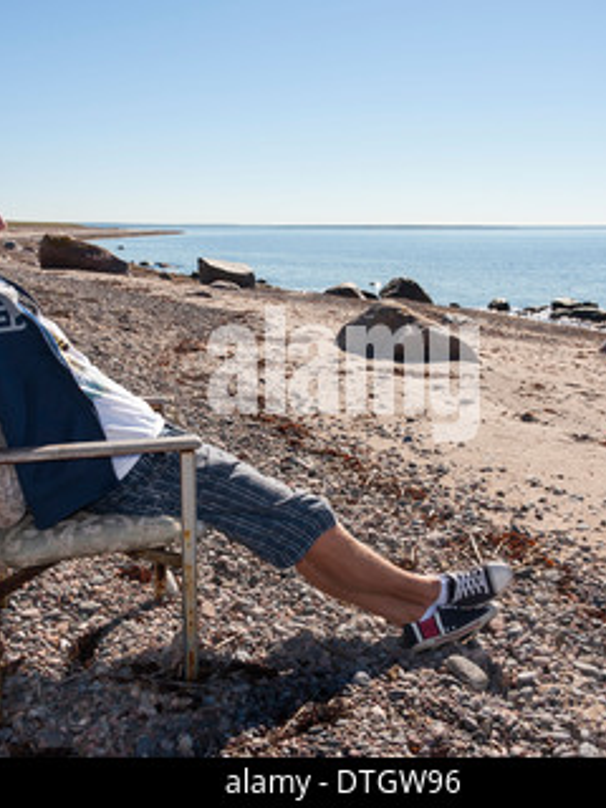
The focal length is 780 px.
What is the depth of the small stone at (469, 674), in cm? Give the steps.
Opposite edges: (448, 656), (487, 687)
Physical size ≈ 24.2 cm
Apparent size = √((487 − 448)² + (687 − 656)²) = 50 px
Distance = focal length × physical size ÷ apparent size = 780 × 24.2 ÷ 50 = 377.5 cm
